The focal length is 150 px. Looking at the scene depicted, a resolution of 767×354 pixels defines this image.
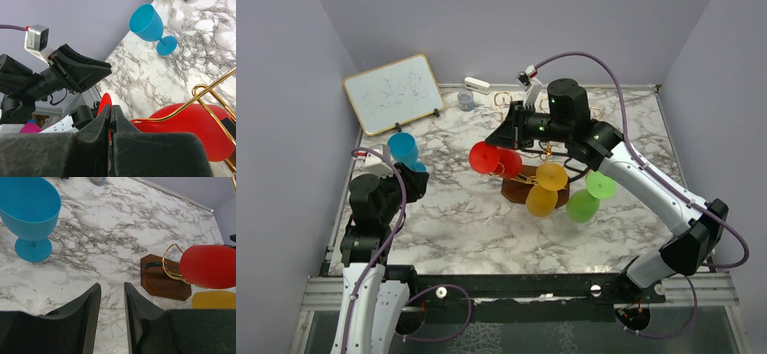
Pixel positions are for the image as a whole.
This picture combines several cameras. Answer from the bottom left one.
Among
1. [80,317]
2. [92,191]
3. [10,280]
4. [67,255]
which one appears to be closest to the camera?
[80,317]

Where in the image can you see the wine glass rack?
[162,283]

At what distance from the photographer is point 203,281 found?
0.818 ft

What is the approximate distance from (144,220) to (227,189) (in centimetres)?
56.9

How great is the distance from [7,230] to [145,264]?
0.363m

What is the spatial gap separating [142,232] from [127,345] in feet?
1.200

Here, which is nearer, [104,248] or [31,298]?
[31,298]

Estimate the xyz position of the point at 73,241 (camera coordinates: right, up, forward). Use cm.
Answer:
(-12.2, 6.8, 38.2)

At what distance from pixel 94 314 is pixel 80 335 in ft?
0.132

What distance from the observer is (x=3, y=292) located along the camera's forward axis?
0.279m

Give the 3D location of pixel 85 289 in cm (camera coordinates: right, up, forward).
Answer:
(-8.4, -5.4, 35.5)

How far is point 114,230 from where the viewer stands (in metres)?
0.460

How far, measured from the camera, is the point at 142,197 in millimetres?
585

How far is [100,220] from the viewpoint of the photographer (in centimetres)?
44.7

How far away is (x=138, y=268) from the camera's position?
1.493 ft

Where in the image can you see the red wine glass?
[208,267]

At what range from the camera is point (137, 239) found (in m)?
0.495

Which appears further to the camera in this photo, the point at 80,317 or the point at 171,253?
the point at 171,253

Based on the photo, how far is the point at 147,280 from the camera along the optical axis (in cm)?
43.5

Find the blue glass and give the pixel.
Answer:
(31, 207)
